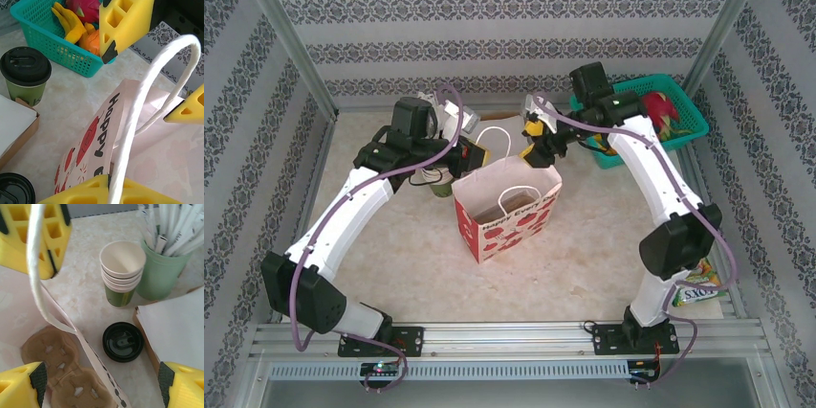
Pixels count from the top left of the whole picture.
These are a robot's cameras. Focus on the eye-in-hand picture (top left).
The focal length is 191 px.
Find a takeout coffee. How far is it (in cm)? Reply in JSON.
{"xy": [25, 76], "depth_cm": 32.6}
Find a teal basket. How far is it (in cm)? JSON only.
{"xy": [61, 54], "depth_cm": 48.3}
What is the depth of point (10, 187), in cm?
31.8
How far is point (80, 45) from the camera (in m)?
0.520
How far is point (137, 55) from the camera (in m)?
0.683
